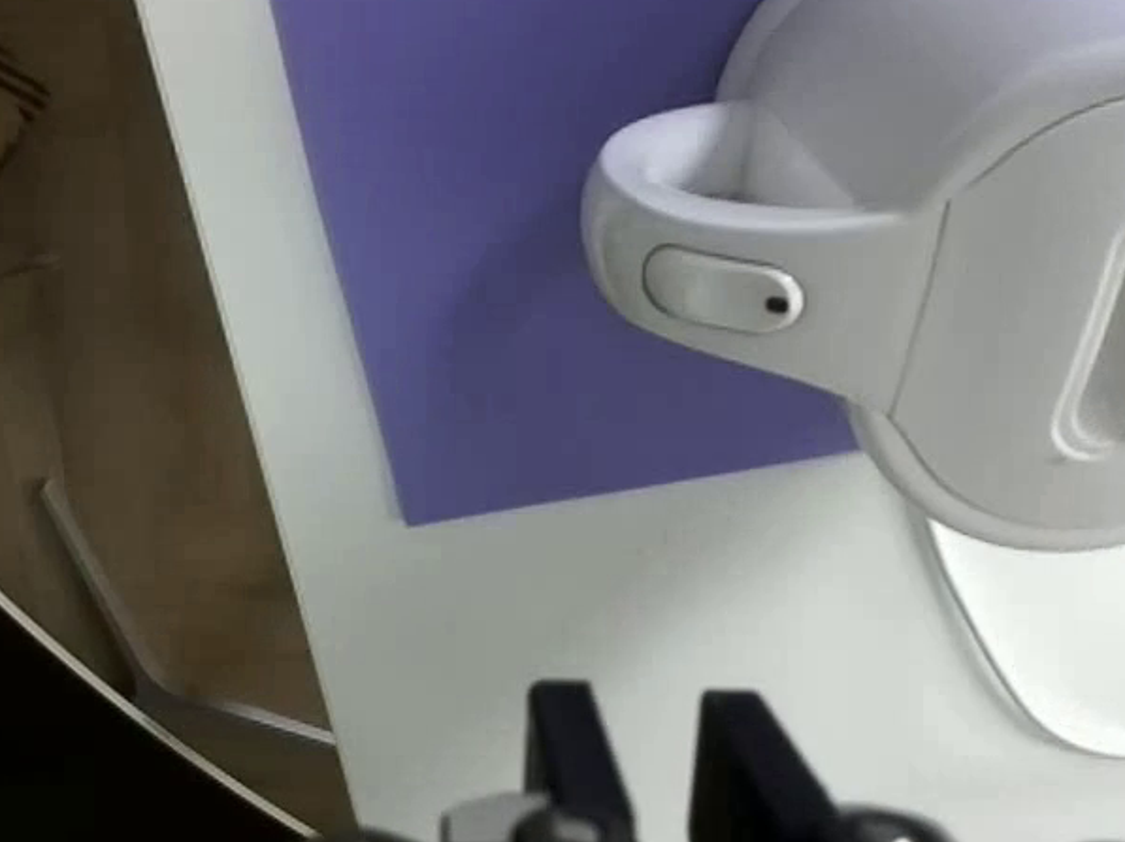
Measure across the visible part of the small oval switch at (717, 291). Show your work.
Actual span ≈ 3.8 cm
Edges: (644, 277), (802, 309)
Span in the image = sqrt((802 - 644)^2 + (309 - 277)^2) = 161 px
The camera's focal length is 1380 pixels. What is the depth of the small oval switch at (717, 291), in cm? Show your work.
Depth = focal length * actual span / span in the image = 1380 * 3.8 / 161 = 32.6 cm
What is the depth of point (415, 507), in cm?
55.2
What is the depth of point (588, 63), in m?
0.455
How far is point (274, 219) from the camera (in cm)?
49.2
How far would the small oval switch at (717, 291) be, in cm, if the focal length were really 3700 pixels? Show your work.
Depth = focal length * actual span / span in the image = 3700 * 3.8 / 161 = 87.3 cm
